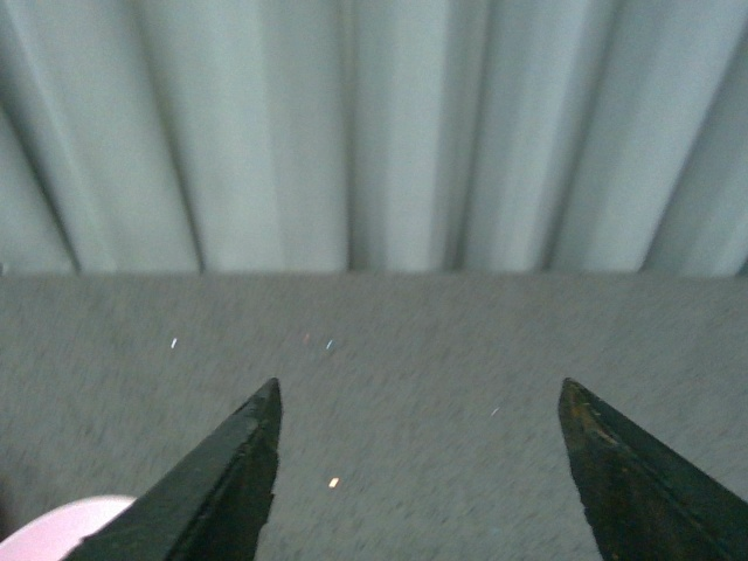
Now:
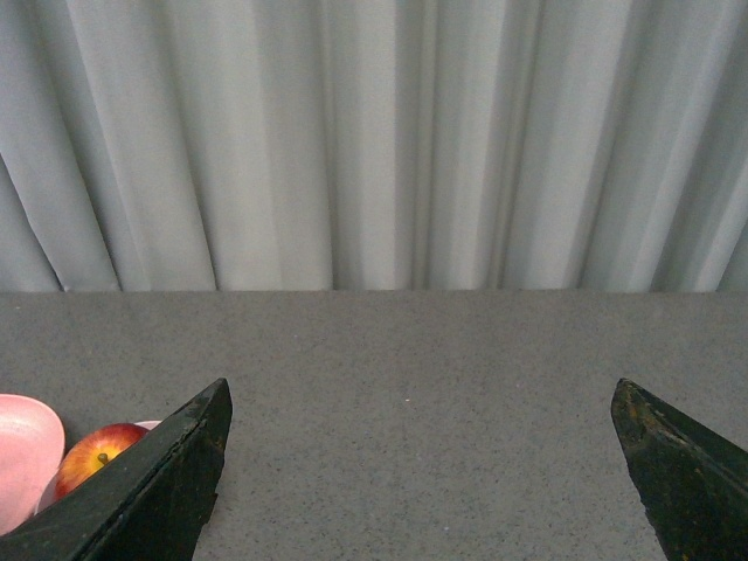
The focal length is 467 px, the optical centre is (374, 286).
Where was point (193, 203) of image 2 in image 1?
[166, 160]
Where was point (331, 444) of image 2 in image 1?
[365, 508]
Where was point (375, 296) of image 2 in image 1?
[403, 281]
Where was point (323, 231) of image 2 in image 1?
[338, 199]
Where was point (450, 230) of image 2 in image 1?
[500, 198]
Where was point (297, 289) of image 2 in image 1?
[304, 270]
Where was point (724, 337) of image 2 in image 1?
out of view
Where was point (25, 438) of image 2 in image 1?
out of view
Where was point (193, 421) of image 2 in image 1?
on the gripper
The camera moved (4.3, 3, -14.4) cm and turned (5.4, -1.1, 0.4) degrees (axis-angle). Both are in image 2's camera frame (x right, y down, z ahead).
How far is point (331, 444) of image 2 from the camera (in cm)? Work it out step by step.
Match in image 1: (365, 508)
Lens distortion: small
With the camera's turn undone = (365, 508) rotated by (-5.4, 1.1, -0.4) degrees = (376, 565)
Parallax in y = 565 - 444 = 121 px
Pixels from centre = 565 - 286 = 279 px
Depth = (focal length · move down - pixels from centre · move ahead) / parallax = (467 · 3 - 279 · (-14.4)) / 121 = (1401 - (-4017.6)) / 121 = 5418.6 / 121 = 44.8 cm
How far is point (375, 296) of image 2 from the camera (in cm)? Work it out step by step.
Match in image 1: (403, 281)
Lens distortion: small
With the camera's turn undone = (403, 281) rotated by (-5.4, 1.1, -0.4) degrees = (412, 325)
Parallax in x = 412 - 375 = 37 px
Pixels from centre = 412 - 374 = 38 px
Depth = (focal length · move right - pixels from centre · move ahead) / parallax = (467 · 4.3 - 38 · (-14.4)) / 37 = (2008.1 - (-547.2)) / 37 = 2555.3 / 37 = 69.1 cm
